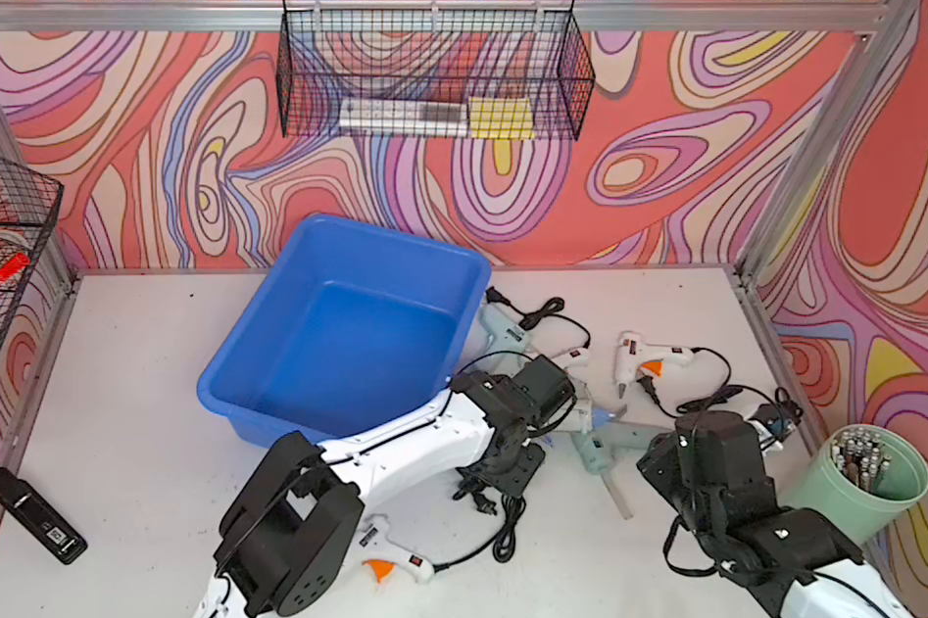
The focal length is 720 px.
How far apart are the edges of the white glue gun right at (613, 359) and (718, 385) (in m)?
0.160
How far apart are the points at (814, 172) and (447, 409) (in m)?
0.796
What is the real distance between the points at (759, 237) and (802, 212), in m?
0.093
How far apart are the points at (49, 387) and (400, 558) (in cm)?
59.5
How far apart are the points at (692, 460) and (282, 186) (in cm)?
74.9
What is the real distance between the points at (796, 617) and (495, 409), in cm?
29.2
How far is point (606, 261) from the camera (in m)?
1.270
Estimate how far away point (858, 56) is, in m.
0.954
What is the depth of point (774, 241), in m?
1.196
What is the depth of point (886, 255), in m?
0.936
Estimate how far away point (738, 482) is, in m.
0.610
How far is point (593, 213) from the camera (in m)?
1.184
